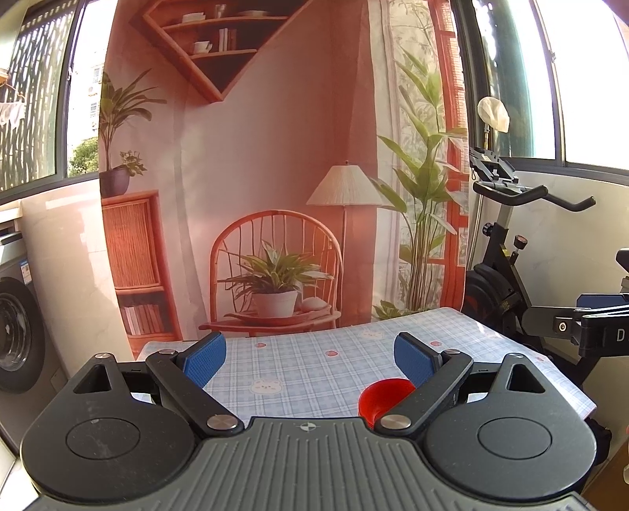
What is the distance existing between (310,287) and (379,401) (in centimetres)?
51.0

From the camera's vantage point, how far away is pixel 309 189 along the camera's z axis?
0.82 meters

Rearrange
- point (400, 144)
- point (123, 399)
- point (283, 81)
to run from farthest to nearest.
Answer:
1. point (400, 144)
2. point (283, 81)
3. point (123, 399)

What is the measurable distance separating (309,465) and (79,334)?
1.56m

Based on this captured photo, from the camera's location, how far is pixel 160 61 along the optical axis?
624 mm

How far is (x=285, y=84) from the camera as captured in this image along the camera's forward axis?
2.362 ft

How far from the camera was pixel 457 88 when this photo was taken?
2.688 ft

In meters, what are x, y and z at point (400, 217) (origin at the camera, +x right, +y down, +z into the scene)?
(0.297, -0.153, 0.910)

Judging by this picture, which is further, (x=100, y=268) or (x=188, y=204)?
(x=100, y=268)

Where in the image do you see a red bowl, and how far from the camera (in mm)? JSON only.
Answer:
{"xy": [379, 399], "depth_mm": 445}

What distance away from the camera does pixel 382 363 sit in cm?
62.8

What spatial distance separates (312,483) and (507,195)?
2.856 feet

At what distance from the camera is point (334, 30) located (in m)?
0.69

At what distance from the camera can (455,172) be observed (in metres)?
0.90

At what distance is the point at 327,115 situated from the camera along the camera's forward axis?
30.33 inches

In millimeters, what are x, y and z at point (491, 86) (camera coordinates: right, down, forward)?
(1065, -1036, 1216)

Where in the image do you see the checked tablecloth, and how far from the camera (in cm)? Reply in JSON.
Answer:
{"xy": [315, 370], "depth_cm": 61.6}

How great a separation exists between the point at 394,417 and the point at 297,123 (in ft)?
2.71

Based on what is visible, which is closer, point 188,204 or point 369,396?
point 369,396
